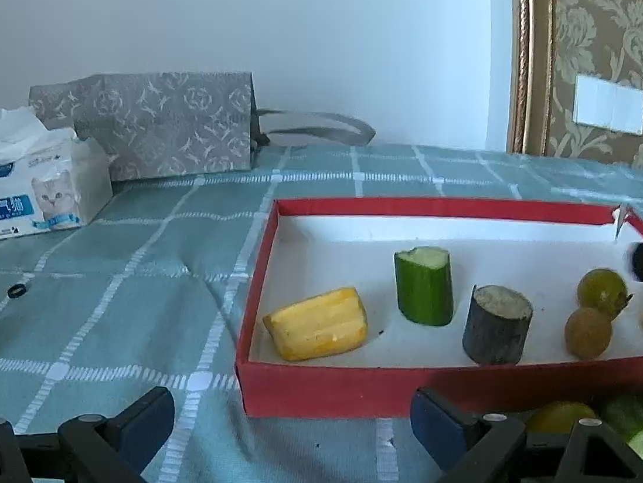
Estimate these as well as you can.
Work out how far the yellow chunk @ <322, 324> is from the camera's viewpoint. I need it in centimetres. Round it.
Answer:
22 centimetres
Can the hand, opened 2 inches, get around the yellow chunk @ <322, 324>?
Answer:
yes
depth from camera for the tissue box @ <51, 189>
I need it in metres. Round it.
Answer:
0.37 metres
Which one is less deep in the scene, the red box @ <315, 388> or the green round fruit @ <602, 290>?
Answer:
the red box
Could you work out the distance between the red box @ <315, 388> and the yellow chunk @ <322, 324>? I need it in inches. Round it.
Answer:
2 inches
